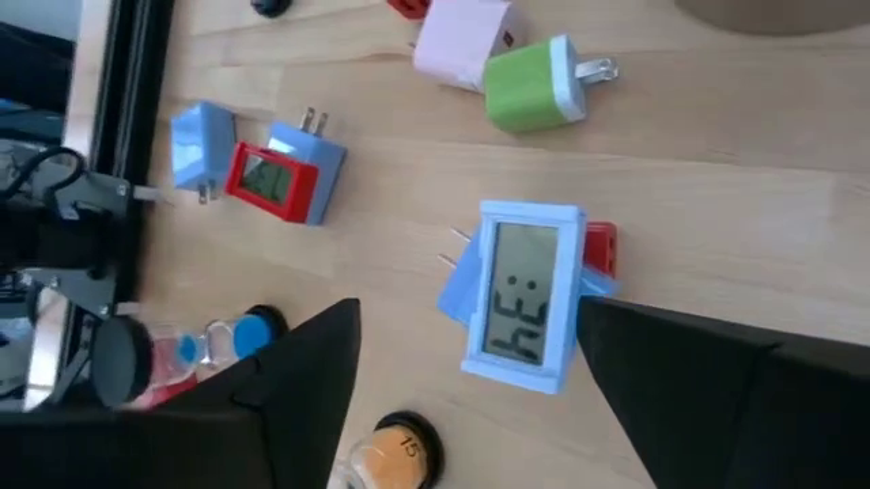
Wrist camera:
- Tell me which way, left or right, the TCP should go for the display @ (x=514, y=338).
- Right, as far as I can tell.
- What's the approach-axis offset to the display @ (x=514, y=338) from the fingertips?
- 0.035 m or so.
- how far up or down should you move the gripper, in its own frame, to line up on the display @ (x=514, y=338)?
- Move 0.029 m down.
